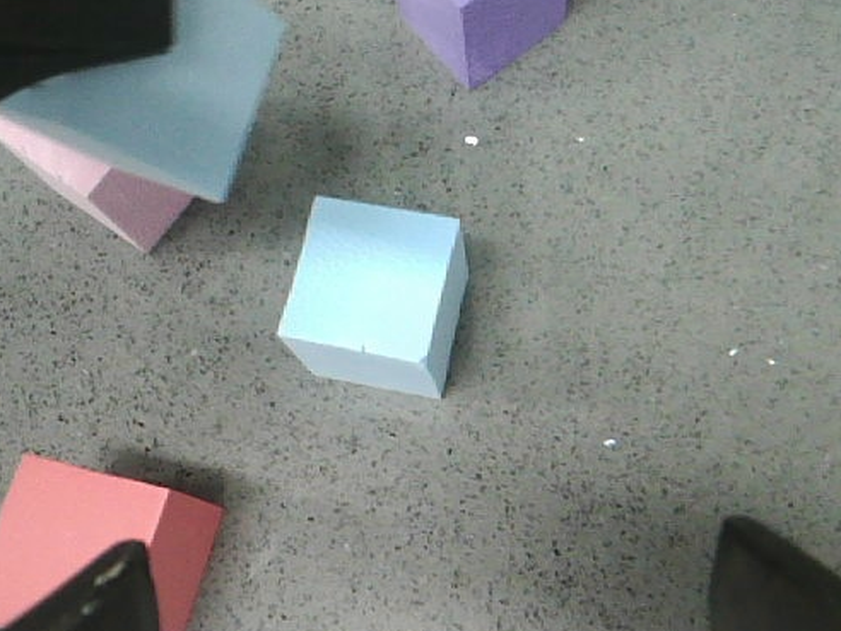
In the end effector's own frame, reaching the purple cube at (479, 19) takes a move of 2 cm right, 8 cm up and 30 cm forward.
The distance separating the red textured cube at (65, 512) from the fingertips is 24 cm.
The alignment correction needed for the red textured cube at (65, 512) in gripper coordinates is 14 cm left and 9 cm down.
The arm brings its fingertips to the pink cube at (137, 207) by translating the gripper 13 cm left, 0 cm up and 28 cm forward.
